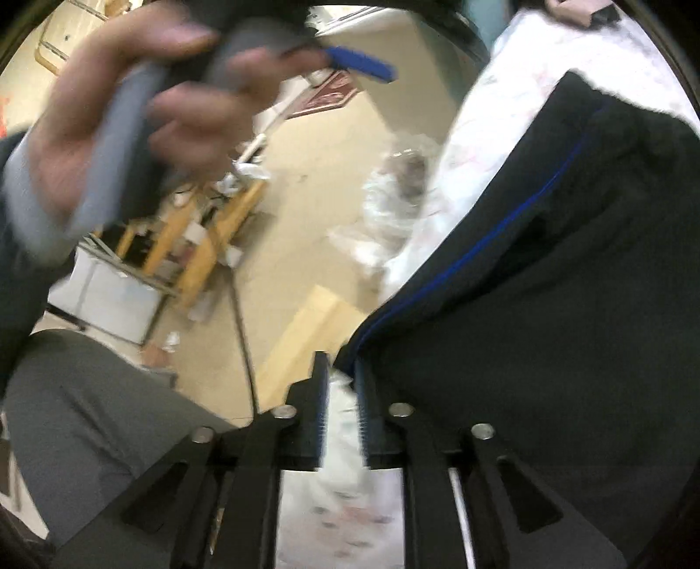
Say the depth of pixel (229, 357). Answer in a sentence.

Measured from the camera, pixel (229, 357) is 41.8 inches away.

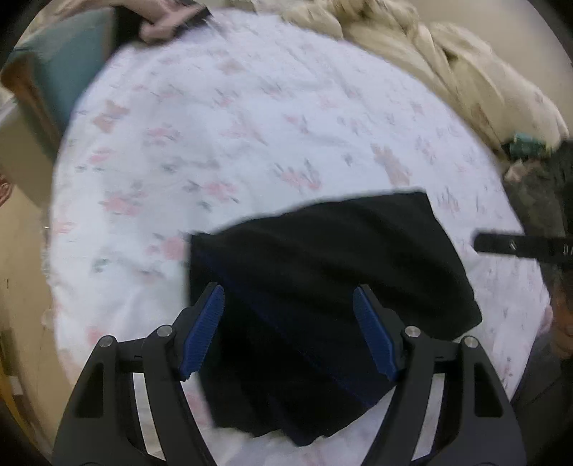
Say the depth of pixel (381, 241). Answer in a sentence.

Measured from the camera, pixel (381, 241) is 7.4 inches away.

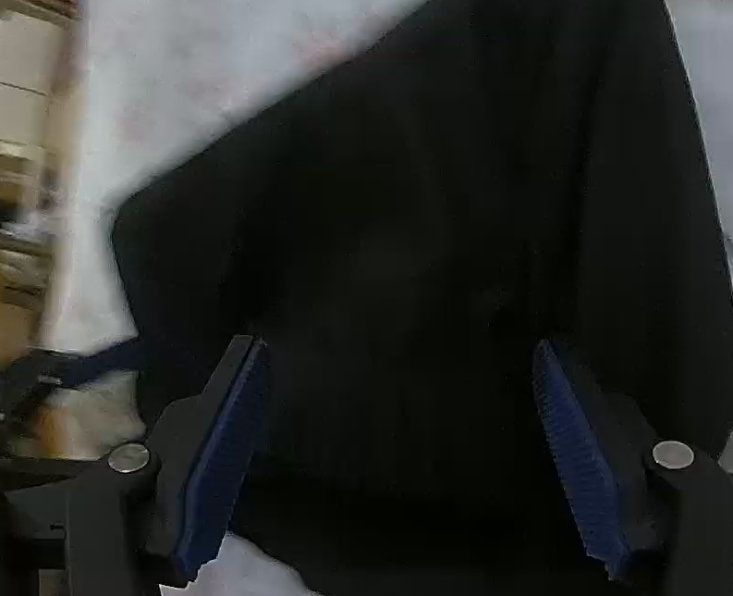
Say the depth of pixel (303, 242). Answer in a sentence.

Measured from the camera, pixel (303, 242) is 7.4 inches away.

